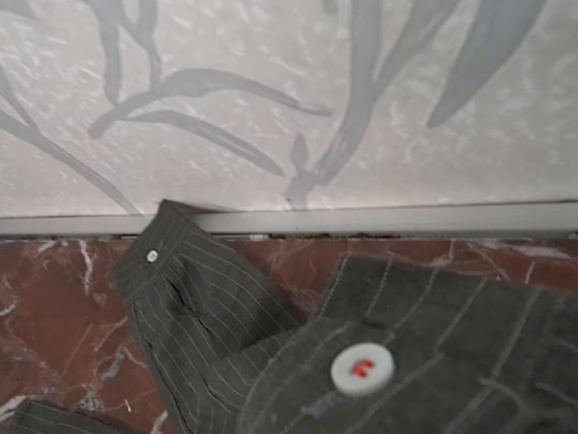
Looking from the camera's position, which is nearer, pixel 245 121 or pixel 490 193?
pixel 245 121

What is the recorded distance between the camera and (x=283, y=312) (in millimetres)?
431

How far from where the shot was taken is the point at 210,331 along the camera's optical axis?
451 millimetres

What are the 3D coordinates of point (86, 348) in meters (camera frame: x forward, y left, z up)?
(0.497, 0.215, -0.129)

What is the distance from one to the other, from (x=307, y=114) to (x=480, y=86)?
11.3 centimetres

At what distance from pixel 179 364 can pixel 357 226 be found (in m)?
0.202

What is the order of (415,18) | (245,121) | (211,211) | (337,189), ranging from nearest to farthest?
(415,18) → (245,121) → (337,189) → (211,211)

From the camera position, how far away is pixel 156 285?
490 mm

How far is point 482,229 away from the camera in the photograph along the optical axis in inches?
15.87

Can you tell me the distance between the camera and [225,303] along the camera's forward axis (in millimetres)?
456

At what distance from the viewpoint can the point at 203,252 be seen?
483 mm

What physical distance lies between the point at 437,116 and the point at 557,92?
68 mm

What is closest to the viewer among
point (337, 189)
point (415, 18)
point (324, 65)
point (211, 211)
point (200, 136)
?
point (415, 18)

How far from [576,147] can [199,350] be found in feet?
1.093

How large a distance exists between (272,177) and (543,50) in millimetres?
230

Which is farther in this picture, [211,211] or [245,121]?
[211,211]

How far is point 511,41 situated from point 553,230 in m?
0.164

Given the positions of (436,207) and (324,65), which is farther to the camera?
(436,207)

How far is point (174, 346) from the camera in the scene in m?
0.458

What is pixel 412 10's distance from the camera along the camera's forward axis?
266 mm

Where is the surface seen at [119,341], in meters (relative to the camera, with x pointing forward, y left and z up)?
(0.485, 0.175, -0.119)

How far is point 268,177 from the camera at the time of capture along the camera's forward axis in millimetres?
445

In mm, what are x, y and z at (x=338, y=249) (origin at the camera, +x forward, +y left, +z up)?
(436, -41, -28)
